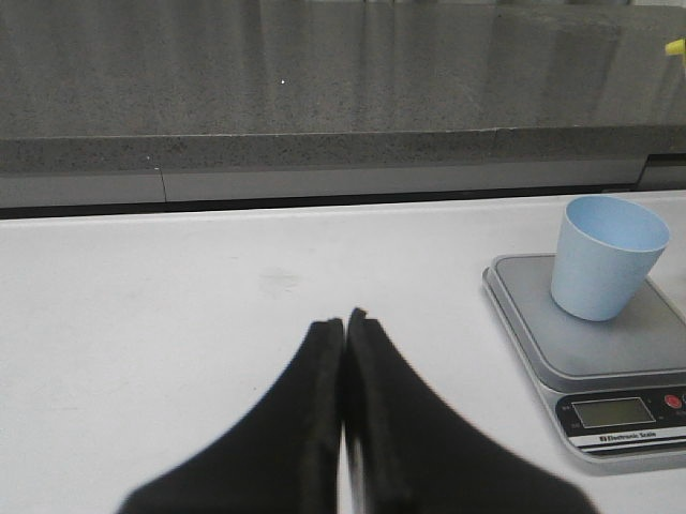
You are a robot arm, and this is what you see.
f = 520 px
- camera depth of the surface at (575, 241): 0.402 m
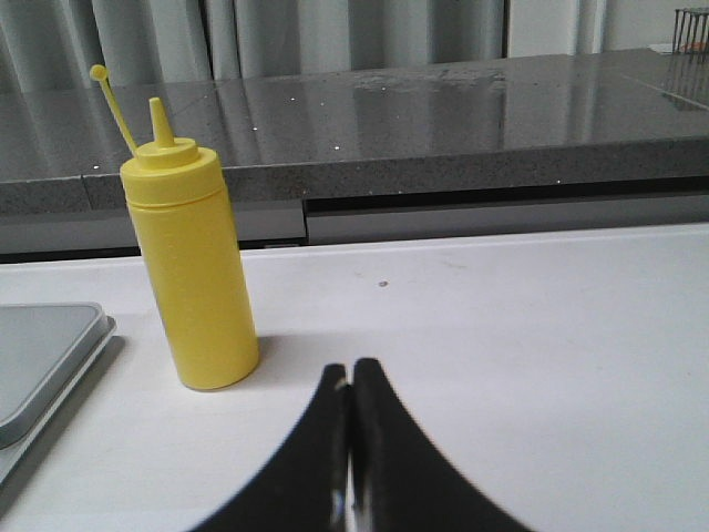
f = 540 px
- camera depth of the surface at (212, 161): 0.344 m
